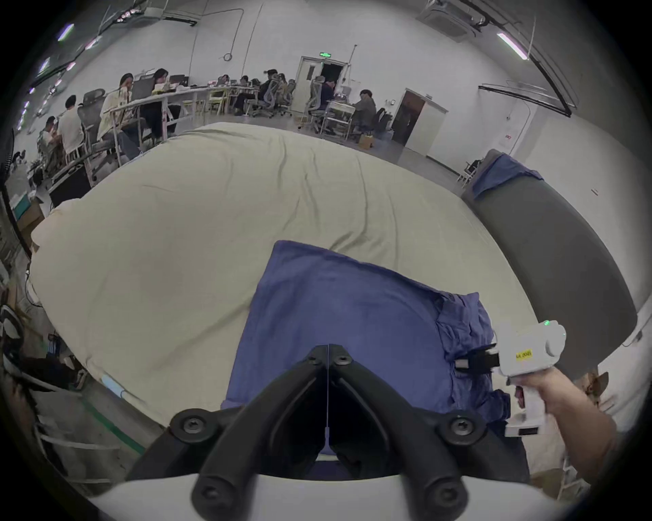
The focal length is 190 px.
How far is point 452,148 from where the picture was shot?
551.3 centimetres

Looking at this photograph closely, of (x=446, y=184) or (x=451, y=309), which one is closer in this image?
(x=451, y=309)

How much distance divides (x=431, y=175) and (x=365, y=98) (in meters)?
2.376

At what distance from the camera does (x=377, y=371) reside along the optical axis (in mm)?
274

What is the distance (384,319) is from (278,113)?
5717mm

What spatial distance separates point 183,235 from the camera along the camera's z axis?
0.341 meters

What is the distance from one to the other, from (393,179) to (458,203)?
24.23 inches

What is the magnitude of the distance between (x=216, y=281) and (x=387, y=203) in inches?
24.58

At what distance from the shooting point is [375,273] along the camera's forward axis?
1.364ft

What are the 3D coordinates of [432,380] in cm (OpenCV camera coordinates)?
(19.6, 22.2, 27.9)

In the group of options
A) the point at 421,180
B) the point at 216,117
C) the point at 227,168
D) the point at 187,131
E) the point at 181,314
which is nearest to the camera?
the point at 181,314

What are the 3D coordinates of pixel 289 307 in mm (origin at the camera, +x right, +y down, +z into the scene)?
(-61, 77, 312)

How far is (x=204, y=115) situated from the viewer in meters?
3.227

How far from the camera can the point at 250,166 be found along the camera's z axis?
60.5 cm

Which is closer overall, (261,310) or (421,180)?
(261,310)

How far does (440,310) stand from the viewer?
39.4 cm

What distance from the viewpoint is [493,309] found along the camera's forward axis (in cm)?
46.3

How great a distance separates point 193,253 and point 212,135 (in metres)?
0.869

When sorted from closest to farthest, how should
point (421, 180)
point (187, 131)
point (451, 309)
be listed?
point (451, 309) → point (187, 131) → point (421, 180)

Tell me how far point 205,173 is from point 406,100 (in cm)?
730.0

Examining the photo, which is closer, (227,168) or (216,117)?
(227,168)

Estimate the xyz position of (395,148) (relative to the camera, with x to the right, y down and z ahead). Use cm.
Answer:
(203.4, -332.5, 485.4)

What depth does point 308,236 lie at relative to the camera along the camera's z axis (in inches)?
17.31
